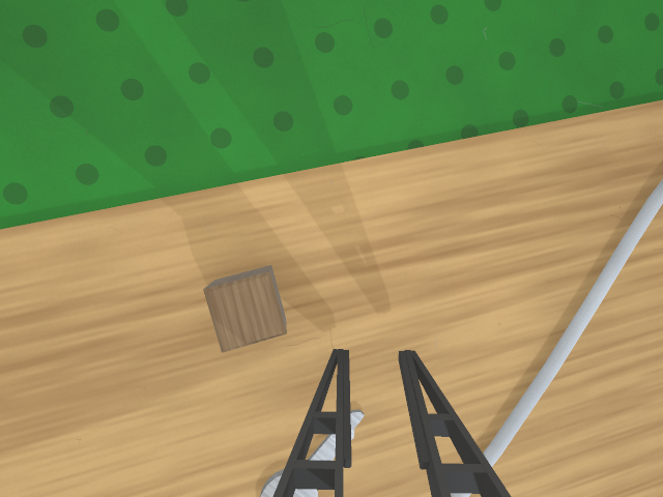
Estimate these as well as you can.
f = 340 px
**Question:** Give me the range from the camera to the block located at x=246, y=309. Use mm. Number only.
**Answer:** 109

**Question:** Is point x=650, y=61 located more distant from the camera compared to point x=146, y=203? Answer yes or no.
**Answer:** yes

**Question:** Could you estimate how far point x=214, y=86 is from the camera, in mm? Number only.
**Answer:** 126

